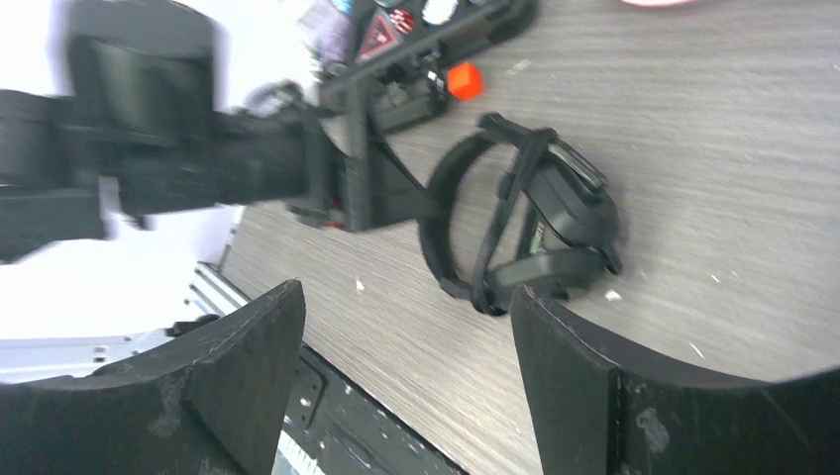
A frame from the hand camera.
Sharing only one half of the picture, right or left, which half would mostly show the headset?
right
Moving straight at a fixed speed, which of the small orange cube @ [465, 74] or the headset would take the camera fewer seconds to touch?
the headset
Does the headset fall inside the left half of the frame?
no
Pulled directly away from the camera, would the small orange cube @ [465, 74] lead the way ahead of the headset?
yes
